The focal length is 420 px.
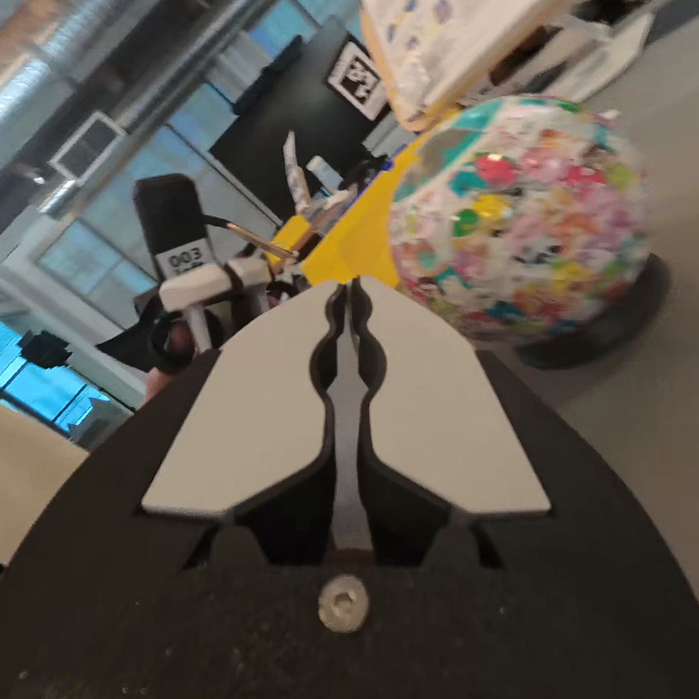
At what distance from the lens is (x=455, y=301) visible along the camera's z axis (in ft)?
0.651

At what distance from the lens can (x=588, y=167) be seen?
16.3cm

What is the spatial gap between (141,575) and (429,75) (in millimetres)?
666

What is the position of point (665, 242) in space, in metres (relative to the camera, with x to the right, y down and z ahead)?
(0.175, -0.062, 0.228)

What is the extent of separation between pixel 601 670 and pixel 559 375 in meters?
0.199

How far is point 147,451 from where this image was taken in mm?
73

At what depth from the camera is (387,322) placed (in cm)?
10.4

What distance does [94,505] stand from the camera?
0.216 ft

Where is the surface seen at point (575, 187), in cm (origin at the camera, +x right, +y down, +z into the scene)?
(9.0, -6.6, 16.2)

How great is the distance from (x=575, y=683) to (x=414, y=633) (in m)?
0.017

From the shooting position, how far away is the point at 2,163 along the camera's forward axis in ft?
9.695

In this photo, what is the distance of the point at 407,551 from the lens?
0.223 m

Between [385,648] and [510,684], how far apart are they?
0.043 ft

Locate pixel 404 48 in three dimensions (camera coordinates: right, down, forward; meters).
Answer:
(0.080, -0.446, 0.577)

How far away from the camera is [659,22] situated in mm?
465

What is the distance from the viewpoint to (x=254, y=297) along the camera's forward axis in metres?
0.227
